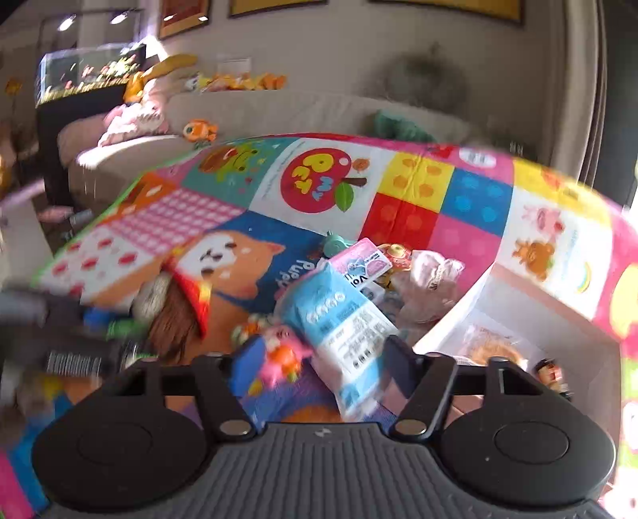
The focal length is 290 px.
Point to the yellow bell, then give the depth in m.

This photo doesn't show any yellow bell.

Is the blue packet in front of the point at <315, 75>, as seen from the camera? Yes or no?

Yes.

